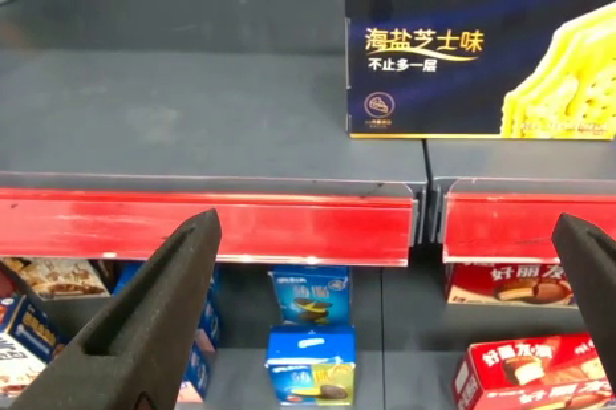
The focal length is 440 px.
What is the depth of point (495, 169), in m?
0.235
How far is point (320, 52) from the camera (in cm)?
31.7
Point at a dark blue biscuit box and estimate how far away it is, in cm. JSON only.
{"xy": [312, 287], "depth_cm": 54.3}
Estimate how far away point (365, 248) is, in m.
0.244
